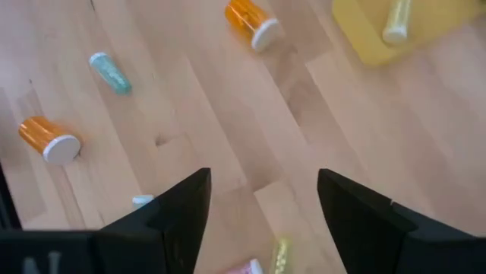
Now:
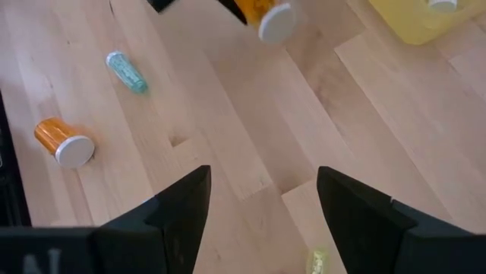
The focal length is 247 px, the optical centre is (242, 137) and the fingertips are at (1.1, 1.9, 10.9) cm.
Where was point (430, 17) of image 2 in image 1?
[385, 44]
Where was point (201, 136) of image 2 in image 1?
[184, 137]
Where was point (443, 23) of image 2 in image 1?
[394, 51]
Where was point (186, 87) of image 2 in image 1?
[169, 91]
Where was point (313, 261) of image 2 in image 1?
[279, 247]
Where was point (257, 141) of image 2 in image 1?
[234, 144]
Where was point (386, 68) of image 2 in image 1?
[348, 84]
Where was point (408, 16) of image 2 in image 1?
[367, 41]
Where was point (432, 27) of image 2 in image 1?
[386, 51]
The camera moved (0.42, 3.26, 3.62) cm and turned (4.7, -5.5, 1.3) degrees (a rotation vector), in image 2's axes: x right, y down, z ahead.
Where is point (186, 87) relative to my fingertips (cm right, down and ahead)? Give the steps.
Same point in image 1: (169, 91)
Lens distortion: small
Corrected for the turn = (169, 91) rotated by (-4.7, 5.5, -1.3) degrees = (194, 114)
Parallax in y = 114 - 87 = 27 px
Pixels from centre = 114 - 137 = -23 px
Depth = (focal length · move down - pixels from centre · move ahead) / parallax = (247 · 3.26 - (-23) · 3.62) / 27 = (805.22 - (-83.26)) / 27 = 888.48 / 27 = 32.9 cm
Right of the camera = (x - centre x) · depth / focal length = (186 - 242) · 32.9 / 247 = -7.5 cm
Down from the camera = (y - centre y) · depth / focal length = (87 - 137) · 32.9 / 247 = -6.7 cm
Offset = (right, down, depth) - fingertips = (-7.5, -6.7, 32.9) - (1.1, 1.9, 10.9) = (-8.6, -8.6, 22.0) cm
Between the fingers? no
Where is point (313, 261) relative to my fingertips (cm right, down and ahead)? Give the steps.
Same point in image 1: (279, 247)
Lens distortion: small, but the parallax is too slight for a reliable depth
Depth by eye ≈ 26.5 cm
Right of the camera = (x - centre x) · depth / focal length = (313 - 242) · 26.5 / 247 = 7.6 cm
Down from the camera = (y - centre y) · depth / focal length = (261 - 137) · 26.5 / 247 = 13.3 cm
Offset = (right, down, depth) - fingertips = (7.6, 13.3, 26.5) - (1.1, 1.9, 10.9) = (6.5, 11.4, 15.6) cm
Between the fingers? no
